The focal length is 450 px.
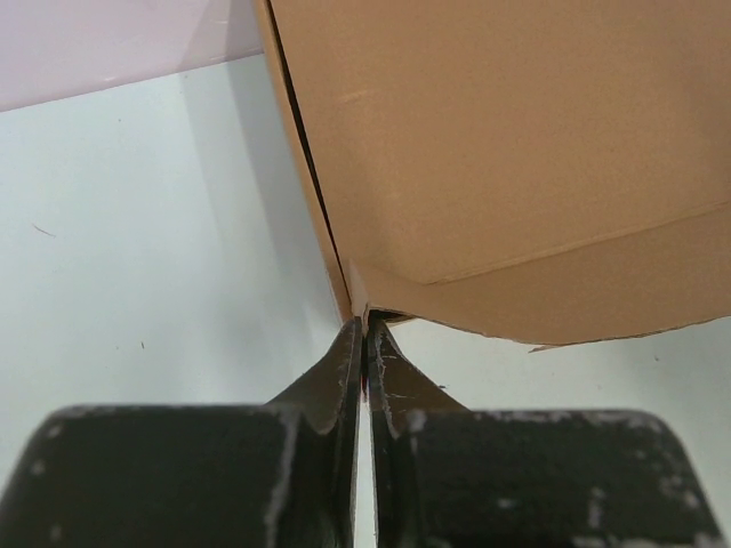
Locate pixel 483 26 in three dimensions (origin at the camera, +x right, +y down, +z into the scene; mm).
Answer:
(58, -127, 224)

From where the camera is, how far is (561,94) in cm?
22.4

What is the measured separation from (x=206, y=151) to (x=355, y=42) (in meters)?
0.104

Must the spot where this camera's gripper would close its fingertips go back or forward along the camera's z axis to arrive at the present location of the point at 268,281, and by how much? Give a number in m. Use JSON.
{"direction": "forward", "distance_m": 0.093}

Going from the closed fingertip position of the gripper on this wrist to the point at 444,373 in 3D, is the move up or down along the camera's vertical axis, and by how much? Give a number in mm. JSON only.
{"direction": "down", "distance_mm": 33}

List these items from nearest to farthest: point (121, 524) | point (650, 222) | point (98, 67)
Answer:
point (121, 524)
point (650, 222)
point (98, 67)

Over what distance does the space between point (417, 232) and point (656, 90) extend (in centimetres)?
14.2

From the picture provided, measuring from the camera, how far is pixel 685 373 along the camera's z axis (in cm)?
23.8

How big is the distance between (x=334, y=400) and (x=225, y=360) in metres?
0.168

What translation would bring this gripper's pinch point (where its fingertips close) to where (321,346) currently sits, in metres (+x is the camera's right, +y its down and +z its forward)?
(-0.024, 0.019, 0.087)

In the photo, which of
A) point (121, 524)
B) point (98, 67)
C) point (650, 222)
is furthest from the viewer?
point (98, 67)

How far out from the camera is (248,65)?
266 mm

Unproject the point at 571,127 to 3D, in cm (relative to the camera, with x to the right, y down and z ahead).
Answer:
(10.2, -7.6, 22.3)

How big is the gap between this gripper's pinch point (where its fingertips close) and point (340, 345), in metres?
0.032

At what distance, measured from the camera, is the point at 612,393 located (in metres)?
0.235

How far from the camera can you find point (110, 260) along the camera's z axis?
0.242m

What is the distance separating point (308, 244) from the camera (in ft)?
0.810

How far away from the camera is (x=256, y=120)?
0.260m

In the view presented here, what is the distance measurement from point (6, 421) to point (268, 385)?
0.438 ft

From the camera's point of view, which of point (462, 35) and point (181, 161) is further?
point (181, 161)

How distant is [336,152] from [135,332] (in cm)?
14.2

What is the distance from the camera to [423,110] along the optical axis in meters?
0.221

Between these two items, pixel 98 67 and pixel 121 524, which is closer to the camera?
pixel 121 524

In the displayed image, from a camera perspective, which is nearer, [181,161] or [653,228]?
[653,228]

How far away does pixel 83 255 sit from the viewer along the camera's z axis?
0.242 meters

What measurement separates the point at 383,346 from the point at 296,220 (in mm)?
150

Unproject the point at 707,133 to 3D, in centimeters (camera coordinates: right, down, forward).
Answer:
(17.1, -7.3, 22.3)
